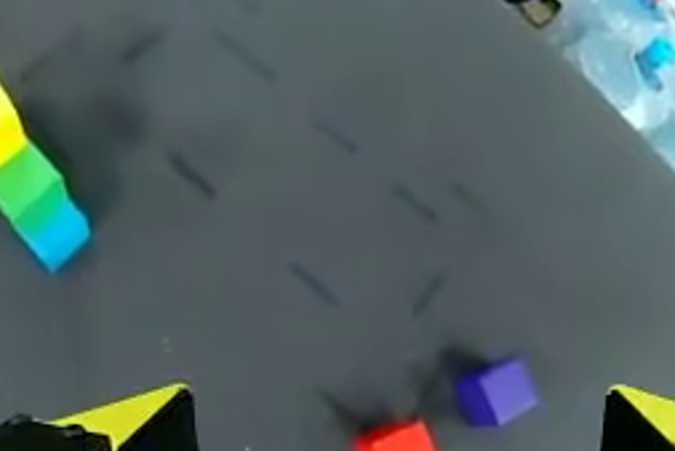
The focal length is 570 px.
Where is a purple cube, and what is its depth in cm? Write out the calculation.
Position in the image: (494, 396)
Edge pixels: (460, 407), (531, 383)
Size in pixels = sqrt((531 - 460)^2 + (407 - 383)^2) = 75 px
True size: about 4.2 cm
Distance = focal length * true size / size in pixels = 570 * 4.2 / 75 = 31.9 cm
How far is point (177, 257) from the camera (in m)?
0.278
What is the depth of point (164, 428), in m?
0.088
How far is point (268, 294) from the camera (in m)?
0.292
